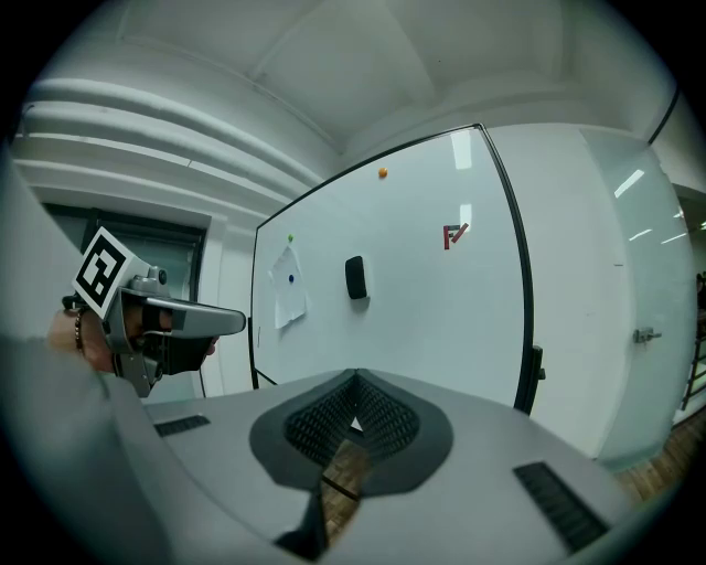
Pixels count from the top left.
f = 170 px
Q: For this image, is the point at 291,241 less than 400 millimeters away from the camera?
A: No.
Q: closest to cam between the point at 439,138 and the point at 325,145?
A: The point at 439,138.
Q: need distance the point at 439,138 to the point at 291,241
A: 665 millimeters.
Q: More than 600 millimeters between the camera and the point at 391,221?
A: No.
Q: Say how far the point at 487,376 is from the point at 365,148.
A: 2294 millimeters.
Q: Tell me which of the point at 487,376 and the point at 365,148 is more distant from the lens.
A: The point at 365,148.
